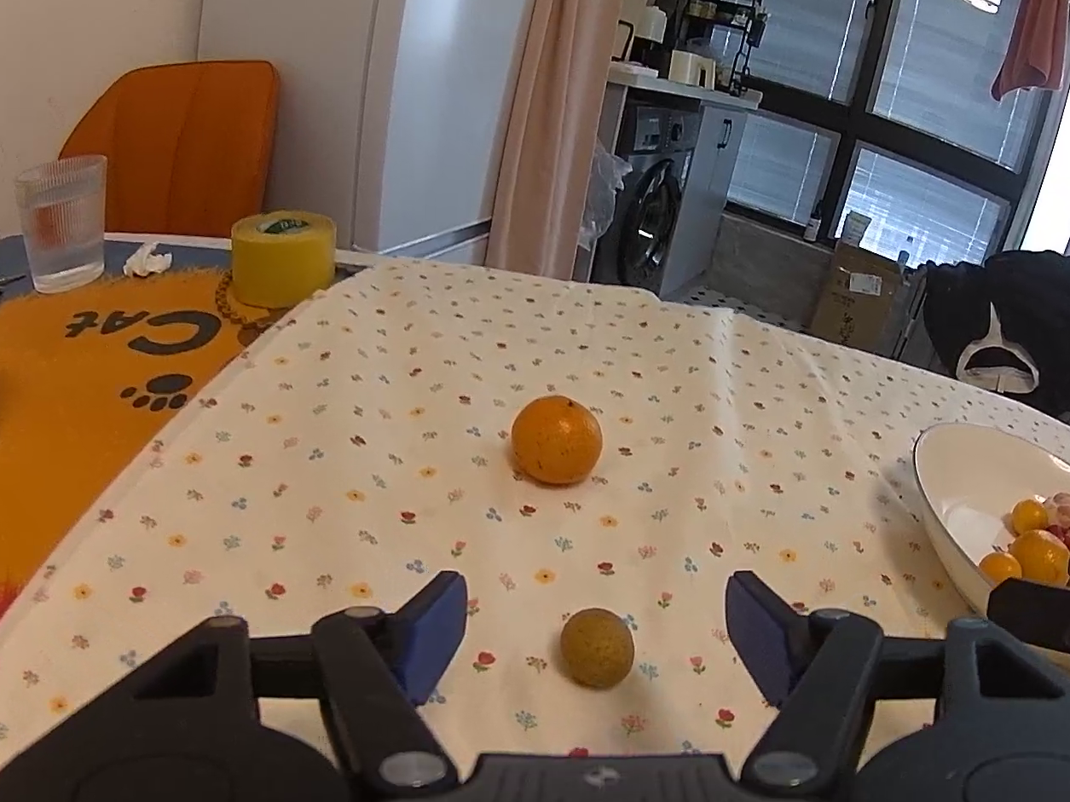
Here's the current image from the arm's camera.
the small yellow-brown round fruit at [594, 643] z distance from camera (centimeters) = 20.1
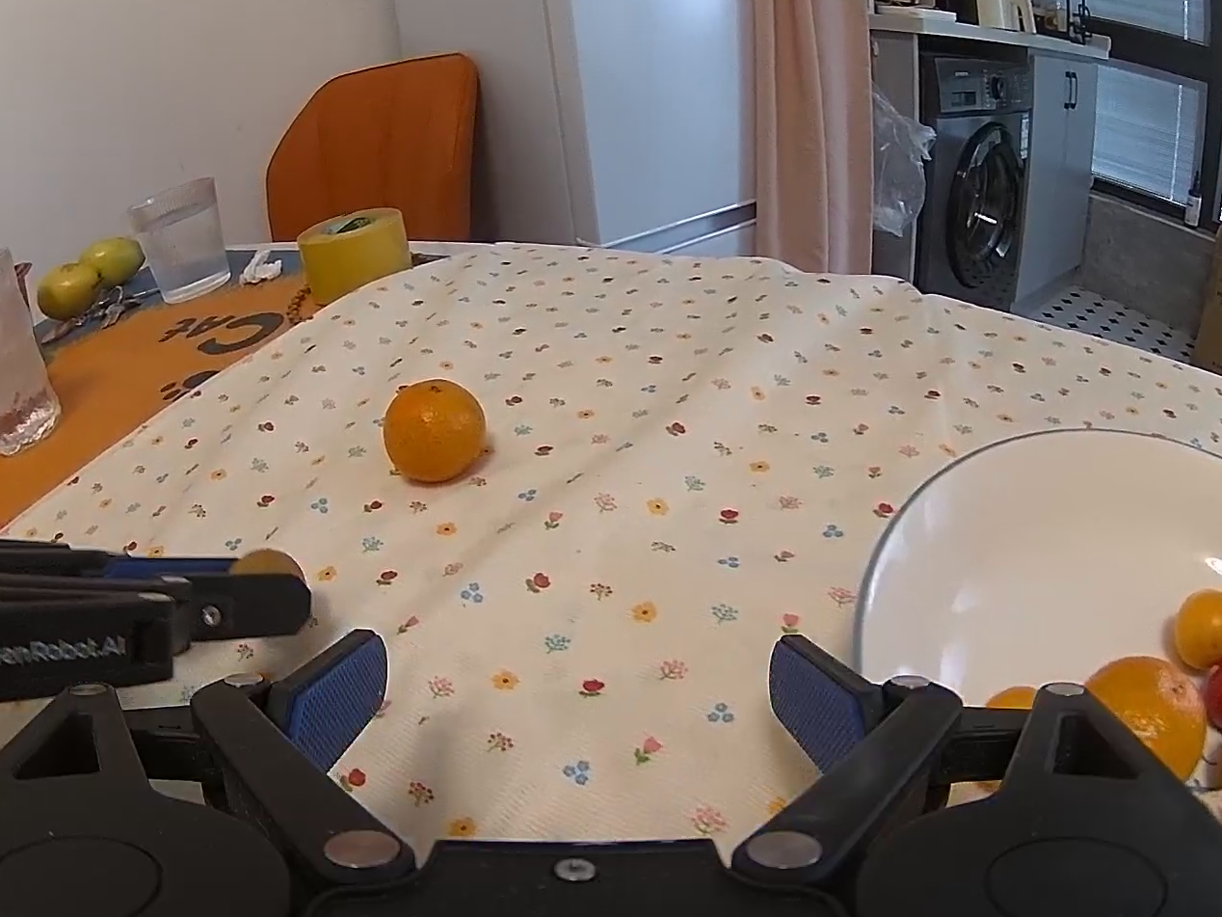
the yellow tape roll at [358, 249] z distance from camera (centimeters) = 46.3
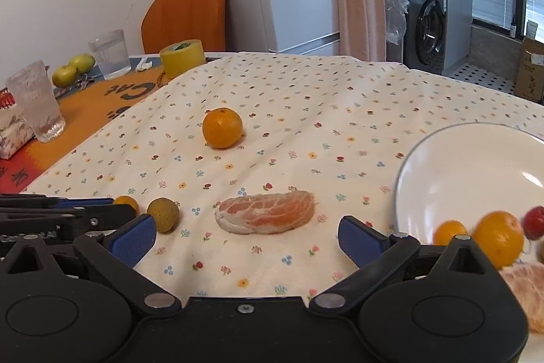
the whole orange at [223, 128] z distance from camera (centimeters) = 28.2
